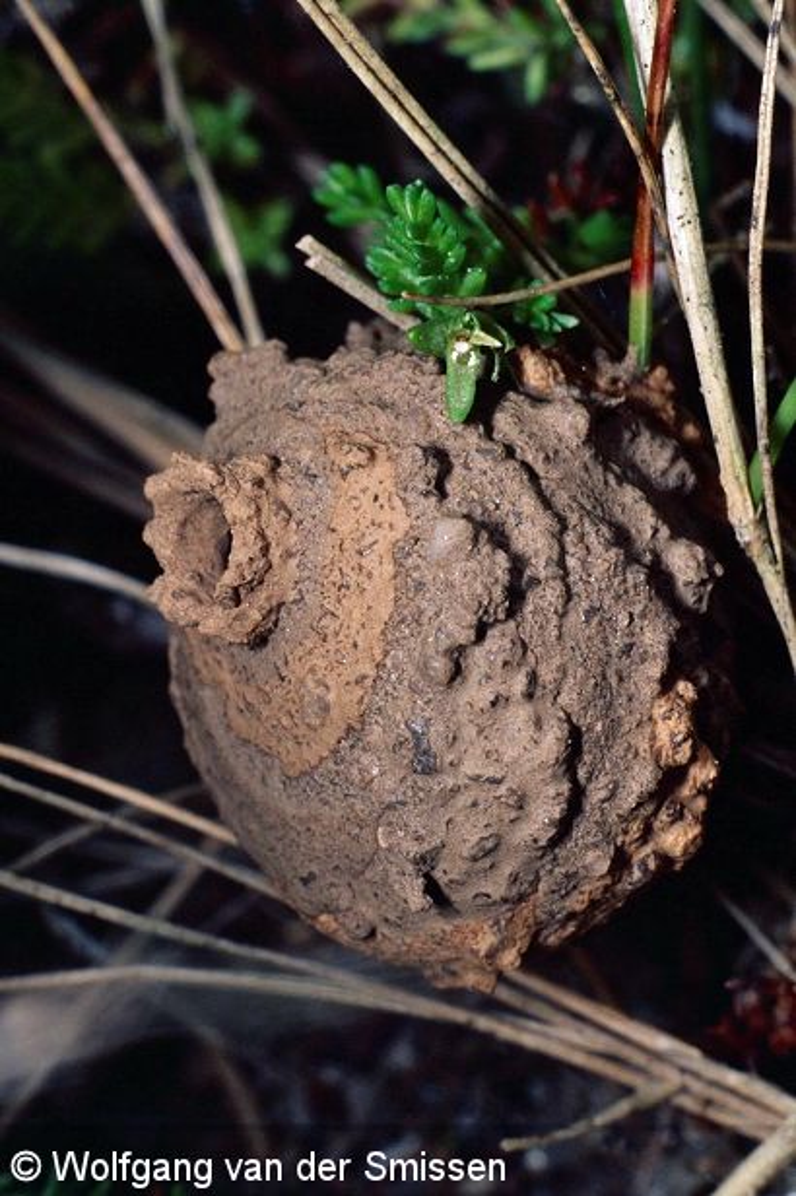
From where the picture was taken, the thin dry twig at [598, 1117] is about 50 mm away.
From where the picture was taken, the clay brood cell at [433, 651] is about 39 mm away.
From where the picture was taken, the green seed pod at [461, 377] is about 40 mm away.
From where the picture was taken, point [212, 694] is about 44 mm away.
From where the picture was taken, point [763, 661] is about 47 mm away.
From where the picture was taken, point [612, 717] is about 40 mm away.
